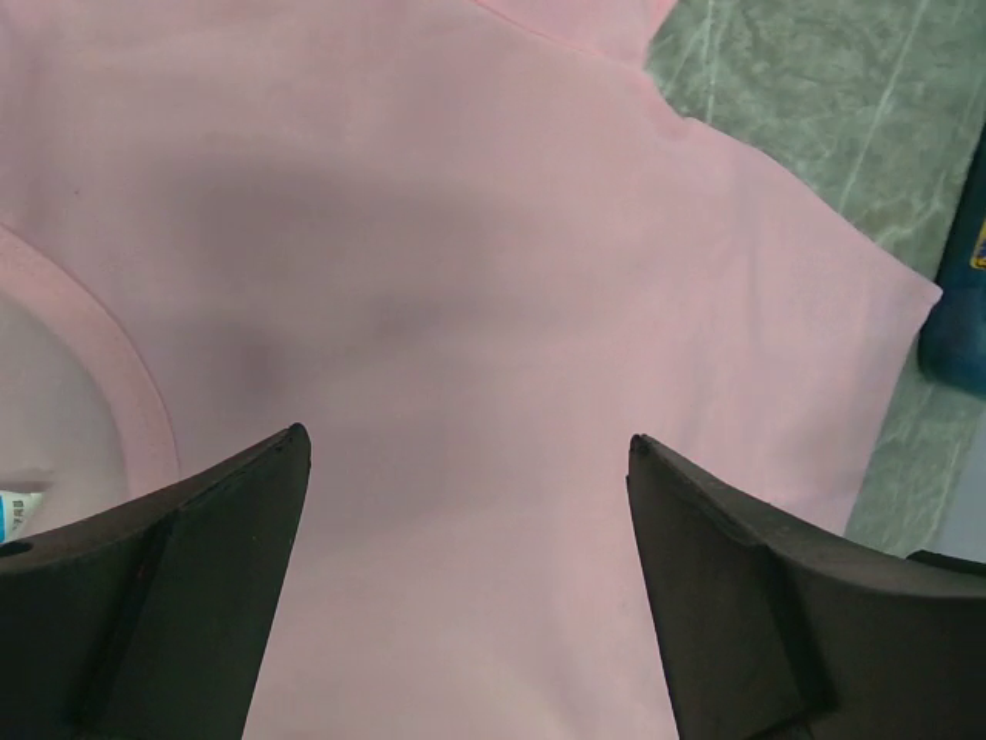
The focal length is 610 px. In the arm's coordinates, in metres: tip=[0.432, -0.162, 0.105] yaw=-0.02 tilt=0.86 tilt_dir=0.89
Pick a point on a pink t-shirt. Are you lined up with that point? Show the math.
Pink t-shirt: pixel (422, 230)
Where the gripper would land if lowered straight down: (337, 374)
Error right in the image ≈ 0.035 m
Error up in the image ≈ 0.052 m
Image right, in the arm's axes = (cos(yaw), sin(yaw)) = (cos(-0.02), sin(-0.02)) = (1.000, -0.020)
Image up, in the arm's axes = (-sin(yaw), cos(yaw)) = (0.020, 1.000)
Move = error right × image right + error up × image up = 0.035 × (1.000, -0.020) + 0.052 × (0.020, 1.000) = (0.036, 0.051) m
New position = tip + move = (0.432, -0.162) + (0.036, 0.051) = (0.468, -0.111) m
Distance to move = √(0.036² + 0.051²) = 0.062 m
Lined up (within 0.02 m)? 0.062 ≥ 0.02, so no
